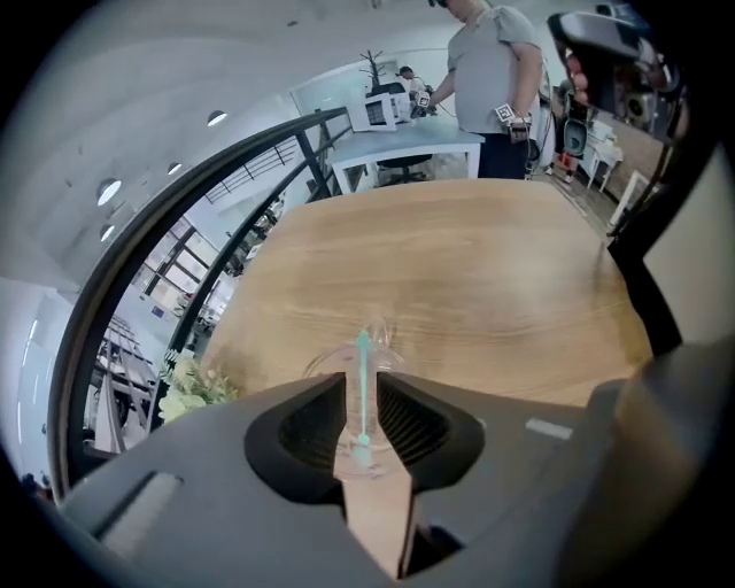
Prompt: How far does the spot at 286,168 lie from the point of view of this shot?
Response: about 4911 millimeters

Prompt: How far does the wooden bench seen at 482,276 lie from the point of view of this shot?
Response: about 213 millimeters

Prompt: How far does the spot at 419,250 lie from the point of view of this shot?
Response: about 266 millimeters

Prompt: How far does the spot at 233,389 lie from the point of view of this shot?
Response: about 197 millimeters

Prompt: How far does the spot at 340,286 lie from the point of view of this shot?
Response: about 271 millimeters

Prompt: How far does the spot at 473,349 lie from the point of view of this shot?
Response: about 170 millimeters

